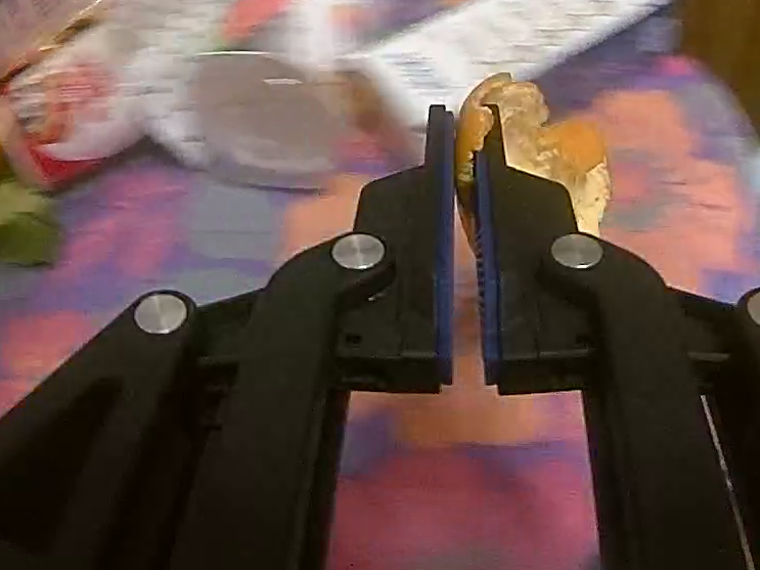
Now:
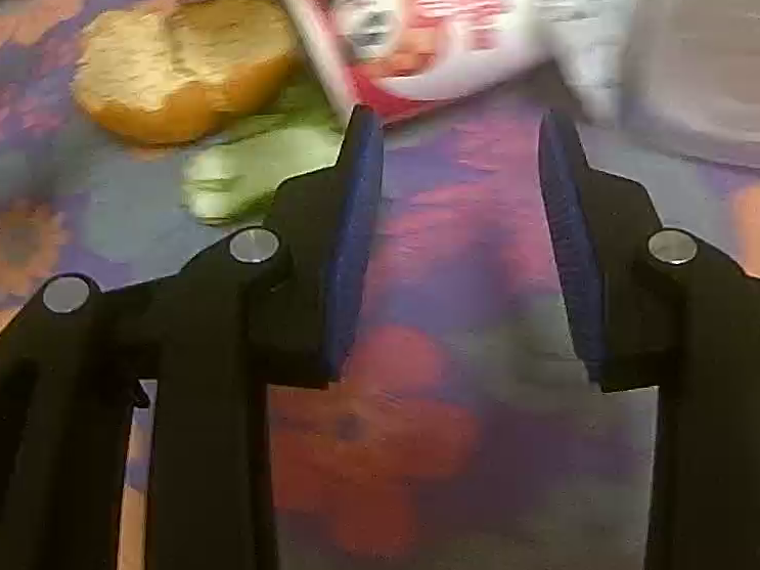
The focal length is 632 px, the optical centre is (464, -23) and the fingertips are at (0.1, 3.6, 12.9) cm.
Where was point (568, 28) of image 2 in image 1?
[146, 100]
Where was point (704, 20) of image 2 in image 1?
[211, 84]
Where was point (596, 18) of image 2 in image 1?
[169, 92]
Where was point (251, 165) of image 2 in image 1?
out of view
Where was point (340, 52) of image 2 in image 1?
[19, 133]
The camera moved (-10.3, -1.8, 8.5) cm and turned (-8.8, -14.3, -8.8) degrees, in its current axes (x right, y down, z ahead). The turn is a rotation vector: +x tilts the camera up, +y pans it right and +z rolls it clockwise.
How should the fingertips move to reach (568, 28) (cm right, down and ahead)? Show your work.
In image 1: (146, 100)
Lens distortion: too large to triangulate
Depth by eye ≈ 17.8 cm
Right of the camera = (x - centre x) × depth / focal length = (568 - 464) × 17.8 / 632 = 2.9 cm
Down from the camera = (y - centre y) × depth / focal length = (28 - (-23)) × 17.8 / 632 = 1.4 cm
Offset = (right, down, depth) - fingertips = (2.9, 1.4, 17.8) - (0.1, 3.6, 12.9) = (2.8, -2.2, 4.9) cm
Is that point where the fingertips would close? no
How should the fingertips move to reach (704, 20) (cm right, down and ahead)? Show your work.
In image 1: (211, 84)
Lens distortion: too large to triangulate
Depth by eye ≈ 16.0 cm
Right of the camera ≈ 6.4 cm
Down from the camera ≈ 1.2 cm
Offset = (right, down, depth) - fingertips = (6.4, 1.2, 16.0) - (0.1, 3.6, 12.9) = (6.3, -2.4, 3.1) cm
Is that point where the fingertips would close? no
